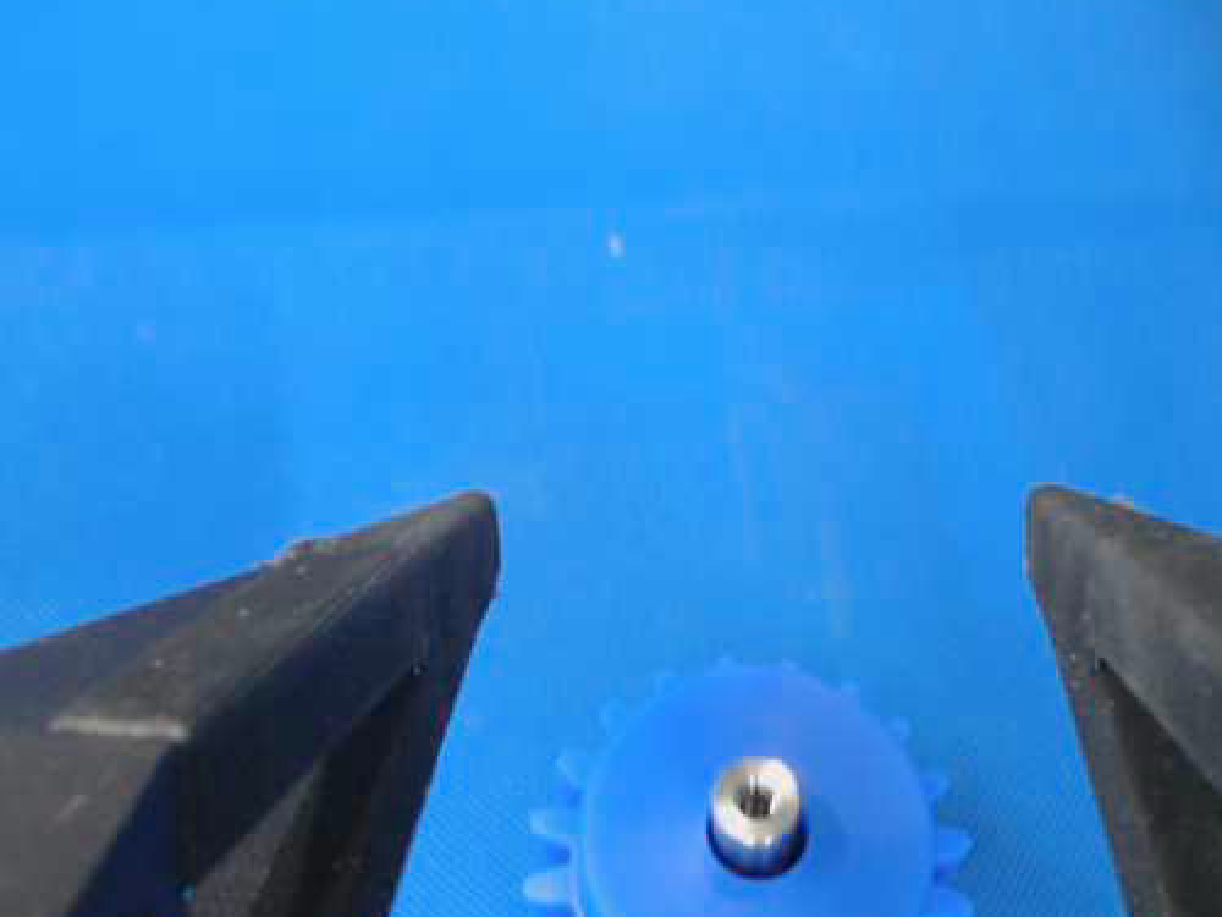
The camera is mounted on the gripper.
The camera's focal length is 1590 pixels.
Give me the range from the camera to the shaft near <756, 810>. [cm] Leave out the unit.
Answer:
20.4
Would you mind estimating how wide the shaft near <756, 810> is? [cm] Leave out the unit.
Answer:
1.2
